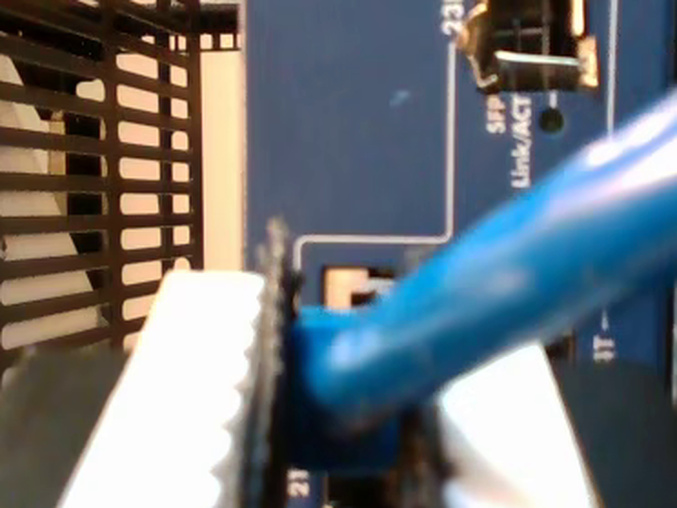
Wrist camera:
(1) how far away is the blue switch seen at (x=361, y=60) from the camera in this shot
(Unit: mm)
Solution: 110
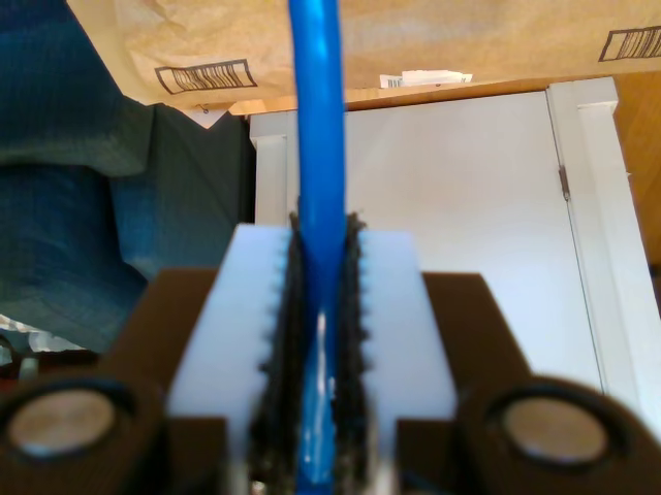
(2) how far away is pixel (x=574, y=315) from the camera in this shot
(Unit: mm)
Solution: 1779
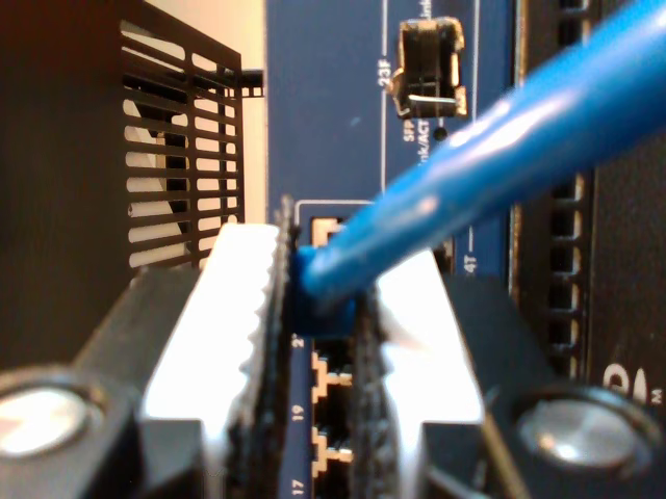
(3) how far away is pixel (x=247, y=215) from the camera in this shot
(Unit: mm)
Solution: 535
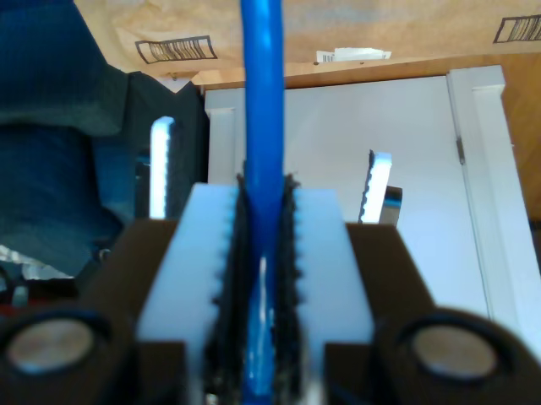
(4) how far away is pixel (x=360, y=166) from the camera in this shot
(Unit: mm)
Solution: 2004
